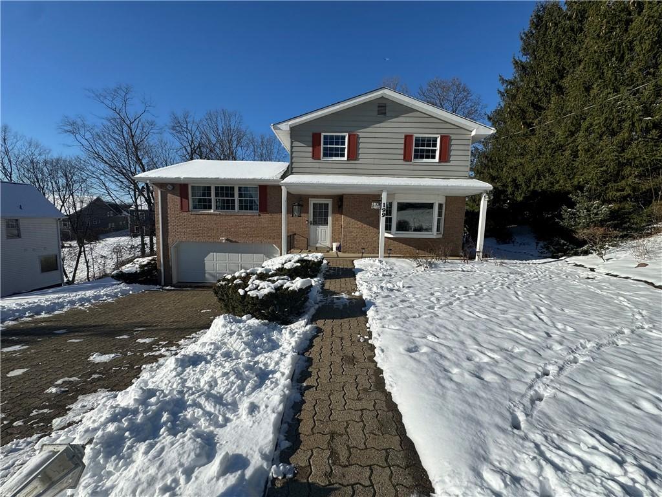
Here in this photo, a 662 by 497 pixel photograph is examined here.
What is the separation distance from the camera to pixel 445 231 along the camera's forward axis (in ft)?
39.9

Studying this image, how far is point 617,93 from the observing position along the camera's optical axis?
1146 cm

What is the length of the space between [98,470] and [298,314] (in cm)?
381

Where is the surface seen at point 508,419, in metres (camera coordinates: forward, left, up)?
(2.56, -1.70, -1.63)

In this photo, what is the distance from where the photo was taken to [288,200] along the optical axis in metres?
12.9

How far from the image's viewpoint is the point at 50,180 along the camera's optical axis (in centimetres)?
2841

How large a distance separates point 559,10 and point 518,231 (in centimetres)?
1266

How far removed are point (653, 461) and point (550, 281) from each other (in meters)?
7.32

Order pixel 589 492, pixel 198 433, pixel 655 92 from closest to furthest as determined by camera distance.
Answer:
pixel 589 492 < pixel 198 433 < pixel 655 92

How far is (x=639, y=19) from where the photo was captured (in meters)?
10.9

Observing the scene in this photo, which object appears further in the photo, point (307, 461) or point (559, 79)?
point (559, 79)

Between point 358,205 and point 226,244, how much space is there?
6.85 meters

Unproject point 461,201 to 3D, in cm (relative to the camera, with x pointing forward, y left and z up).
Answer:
(1208, -588, 212)

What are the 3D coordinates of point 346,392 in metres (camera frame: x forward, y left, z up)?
(3.13, -0.19, -1.68)

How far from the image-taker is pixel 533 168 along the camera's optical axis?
1475 centimetres

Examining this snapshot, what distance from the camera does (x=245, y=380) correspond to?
337 centimetres

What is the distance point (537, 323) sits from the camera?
4.91 metres

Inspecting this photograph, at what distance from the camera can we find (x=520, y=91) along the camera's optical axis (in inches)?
650

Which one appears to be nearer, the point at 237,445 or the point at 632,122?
the point at 237,445

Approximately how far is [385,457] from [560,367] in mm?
2854

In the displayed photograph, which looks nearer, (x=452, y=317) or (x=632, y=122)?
(x=452, y=317)

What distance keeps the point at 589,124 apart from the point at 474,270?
9.65 metres

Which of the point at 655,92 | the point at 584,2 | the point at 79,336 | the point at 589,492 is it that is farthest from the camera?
the point at 584,2
